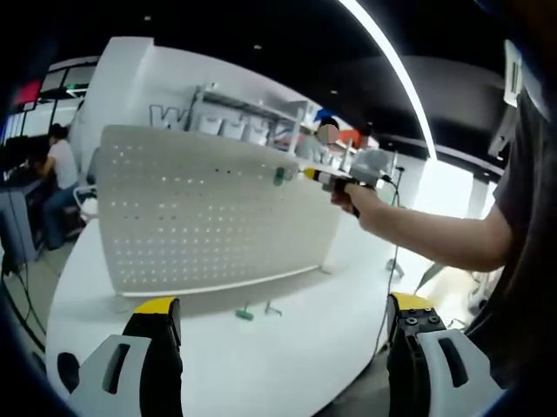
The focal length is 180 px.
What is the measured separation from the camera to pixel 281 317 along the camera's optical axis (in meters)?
0.404

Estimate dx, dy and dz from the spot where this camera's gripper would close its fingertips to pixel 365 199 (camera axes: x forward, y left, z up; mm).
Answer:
(176, -151, 73)

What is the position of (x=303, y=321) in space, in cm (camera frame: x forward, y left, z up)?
(40.3, -5.5, -27.5)

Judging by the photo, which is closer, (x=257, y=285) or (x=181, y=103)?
(x=257, y=285)

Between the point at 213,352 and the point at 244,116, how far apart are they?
3.016m

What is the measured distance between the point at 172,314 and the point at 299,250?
1.731 feet

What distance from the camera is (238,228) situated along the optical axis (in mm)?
420

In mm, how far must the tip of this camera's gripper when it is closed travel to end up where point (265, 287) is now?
421

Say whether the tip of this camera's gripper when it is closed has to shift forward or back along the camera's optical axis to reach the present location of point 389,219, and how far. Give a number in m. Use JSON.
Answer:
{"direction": "forward", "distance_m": 0.139}

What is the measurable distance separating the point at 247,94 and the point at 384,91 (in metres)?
2.264

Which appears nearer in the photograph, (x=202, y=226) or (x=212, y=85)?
(x=202, y=226)

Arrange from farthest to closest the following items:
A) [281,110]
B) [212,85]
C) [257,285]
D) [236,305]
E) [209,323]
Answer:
[281,110] → [212,85] → [257,285] → [236,305] → [209,323]

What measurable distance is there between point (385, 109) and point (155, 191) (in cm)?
391.7

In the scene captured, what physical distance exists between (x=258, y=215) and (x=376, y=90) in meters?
3.184

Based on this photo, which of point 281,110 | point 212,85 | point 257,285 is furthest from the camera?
point 281,110

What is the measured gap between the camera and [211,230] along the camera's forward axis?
38.0 cm

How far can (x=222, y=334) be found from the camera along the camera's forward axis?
1.012 ft

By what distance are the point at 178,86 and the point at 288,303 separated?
2.878 meters

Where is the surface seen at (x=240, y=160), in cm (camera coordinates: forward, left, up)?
(36.4, 8.3, 10.6)

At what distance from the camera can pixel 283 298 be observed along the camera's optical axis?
0.479 m

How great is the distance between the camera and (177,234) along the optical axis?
33.4 centimetres

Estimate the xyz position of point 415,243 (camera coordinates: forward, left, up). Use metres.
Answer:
(0.235, -0.214, -0.050)

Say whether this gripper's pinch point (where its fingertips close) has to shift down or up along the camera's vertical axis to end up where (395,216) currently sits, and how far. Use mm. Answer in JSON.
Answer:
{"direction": "up", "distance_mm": 43}

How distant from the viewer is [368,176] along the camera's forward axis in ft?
1.029

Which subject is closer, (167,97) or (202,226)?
(202,226)

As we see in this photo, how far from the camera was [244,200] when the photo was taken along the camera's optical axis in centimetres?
40.3

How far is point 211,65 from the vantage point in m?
1.982
